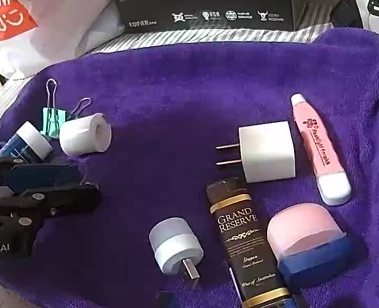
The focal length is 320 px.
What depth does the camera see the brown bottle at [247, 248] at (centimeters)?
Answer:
14.6 centimeters
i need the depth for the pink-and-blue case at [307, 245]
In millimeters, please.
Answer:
129 millimeters
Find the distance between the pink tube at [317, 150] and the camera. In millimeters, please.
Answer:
171 millimeters
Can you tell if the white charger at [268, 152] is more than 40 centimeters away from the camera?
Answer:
No
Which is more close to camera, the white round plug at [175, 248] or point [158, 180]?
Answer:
The white round plug at [175, 248]
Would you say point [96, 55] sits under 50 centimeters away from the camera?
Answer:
Yes
